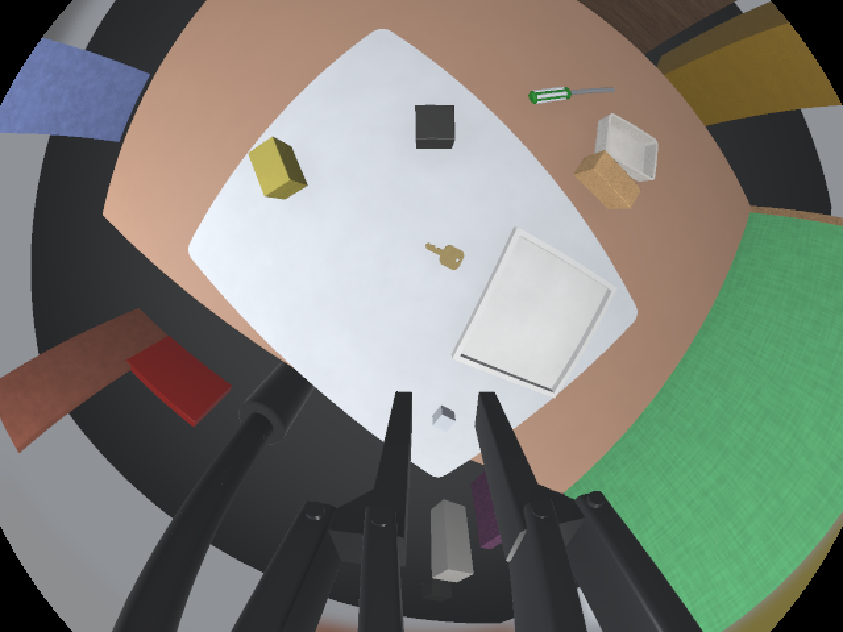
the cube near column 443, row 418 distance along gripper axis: 23.8cm
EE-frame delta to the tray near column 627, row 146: right: 28.4cm / up: 21.3cm / forward: 25.8cm
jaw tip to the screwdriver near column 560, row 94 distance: 39.3cm
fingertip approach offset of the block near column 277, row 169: 20.7cm
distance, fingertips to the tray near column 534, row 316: 29.6cm
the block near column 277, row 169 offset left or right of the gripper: left: 16.9cm
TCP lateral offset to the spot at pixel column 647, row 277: right: 33.7cm
